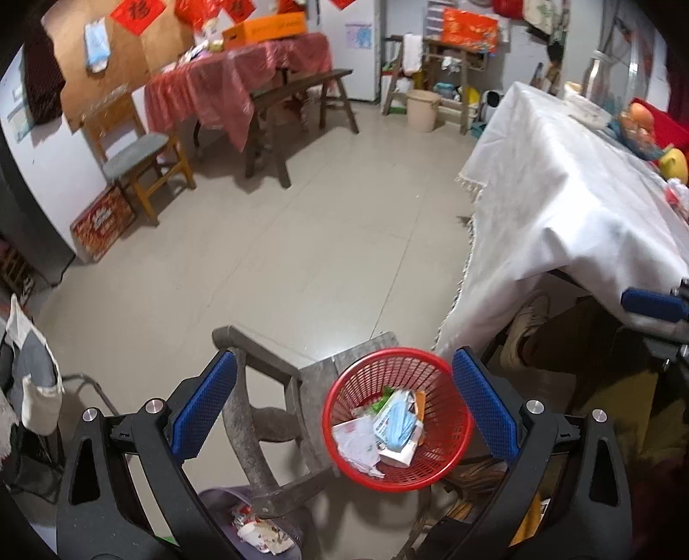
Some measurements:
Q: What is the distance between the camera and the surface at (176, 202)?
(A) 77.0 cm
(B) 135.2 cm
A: B
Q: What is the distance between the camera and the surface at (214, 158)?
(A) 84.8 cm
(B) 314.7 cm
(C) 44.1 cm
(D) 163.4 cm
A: D
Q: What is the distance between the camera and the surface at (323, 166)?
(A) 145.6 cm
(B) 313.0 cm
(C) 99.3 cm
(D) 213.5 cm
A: A
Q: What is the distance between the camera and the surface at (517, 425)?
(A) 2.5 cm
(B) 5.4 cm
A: B
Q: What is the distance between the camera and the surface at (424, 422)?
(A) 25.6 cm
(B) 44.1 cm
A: B
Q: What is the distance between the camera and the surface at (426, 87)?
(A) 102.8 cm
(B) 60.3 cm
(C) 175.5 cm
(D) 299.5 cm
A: C
